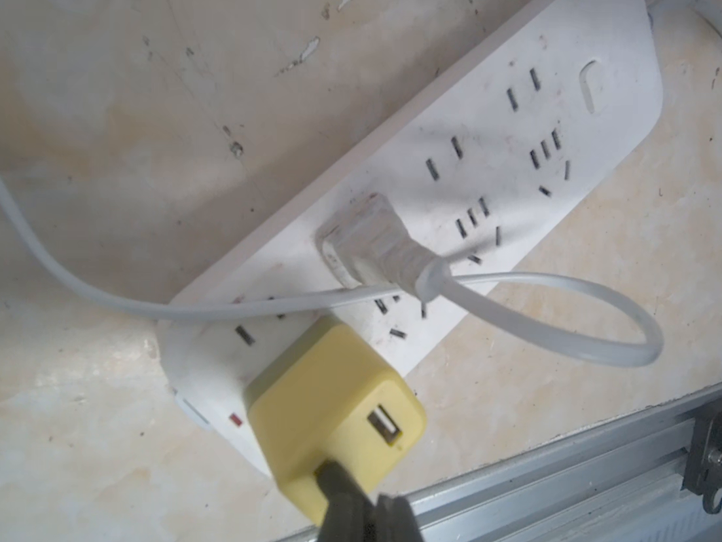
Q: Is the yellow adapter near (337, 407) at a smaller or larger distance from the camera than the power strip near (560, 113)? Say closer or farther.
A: closer
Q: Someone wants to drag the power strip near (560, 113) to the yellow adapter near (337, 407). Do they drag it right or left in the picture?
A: left
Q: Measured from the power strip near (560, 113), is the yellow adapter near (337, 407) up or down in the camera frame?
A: down
